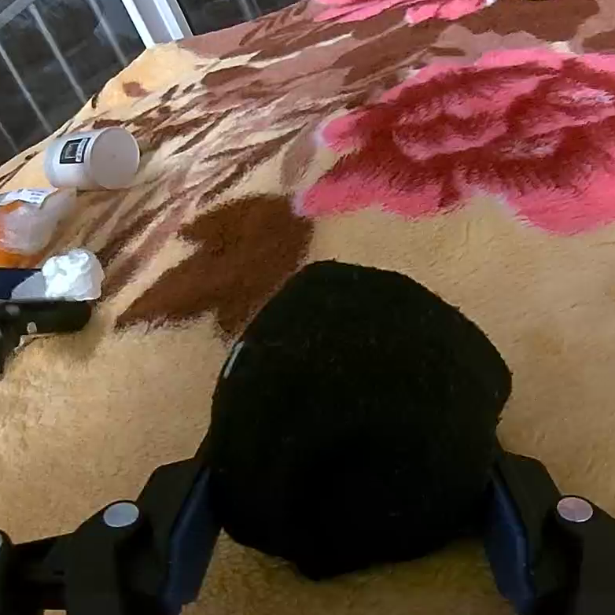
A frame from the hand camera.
How broad is the black fuzzy hat?
A. 4.9 inches
B. 2.3 inches
C. 1.1 inches
B
I'd like the distance from the camera to the black fuzzy hat.
A. 7.0 inches
B. 3.4 inches
B
